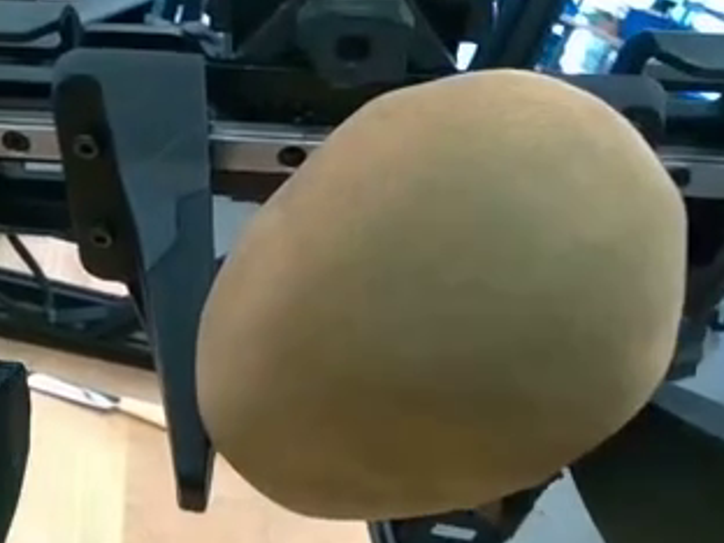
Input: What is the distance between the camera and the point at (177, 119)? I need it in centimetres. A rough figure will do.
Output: It's 13 cm away.
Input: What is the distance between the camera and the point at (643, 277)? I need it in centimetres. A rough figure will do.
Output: It's 8 cm away.
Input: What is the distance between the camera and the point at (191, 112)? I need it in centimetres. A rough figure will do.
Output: It's 13 cm away.
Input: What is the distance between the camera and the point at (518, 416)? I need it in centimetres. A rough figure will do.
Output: It's 8 cm away.
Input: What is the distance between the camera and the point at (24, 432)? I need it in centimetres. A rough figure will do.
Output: It's 9 cm away.
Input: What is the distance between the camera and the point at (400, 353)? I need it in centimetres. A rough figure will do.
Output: It's 8 cm away.
